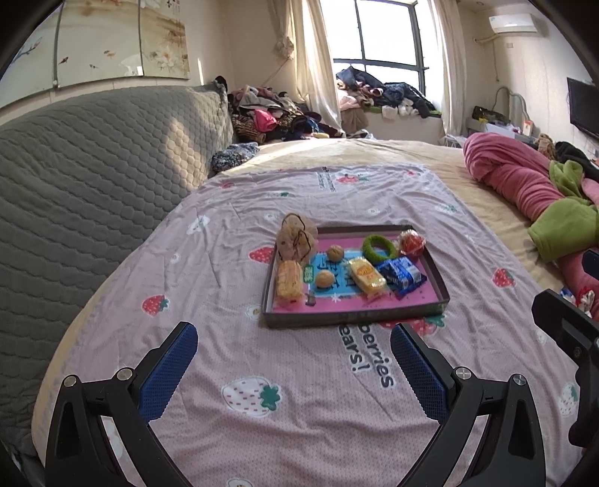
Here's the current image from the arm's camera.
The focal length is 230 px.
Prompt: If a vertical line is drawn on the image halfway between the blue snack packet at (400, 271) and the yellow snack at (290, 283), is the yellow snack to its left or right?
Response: Left.

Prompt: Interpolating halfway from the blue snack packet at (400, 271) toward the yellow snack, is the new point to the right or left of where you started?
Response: Left.

